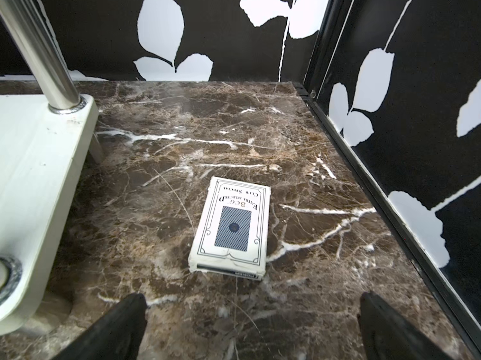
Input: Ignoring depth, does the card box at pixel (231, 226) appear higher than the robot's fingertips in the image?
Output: yep
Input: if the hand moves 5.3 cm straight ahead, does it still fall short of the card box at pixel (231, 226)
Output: yep
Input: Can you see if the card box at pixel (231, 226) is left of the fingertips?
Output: yep
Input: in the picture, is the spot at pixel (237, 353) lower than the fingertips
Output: yep
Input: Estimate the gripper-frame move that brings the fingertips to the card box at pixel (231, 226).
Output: left: 1.7 cm, down: 4.0 cm and forward: 9.9 cm
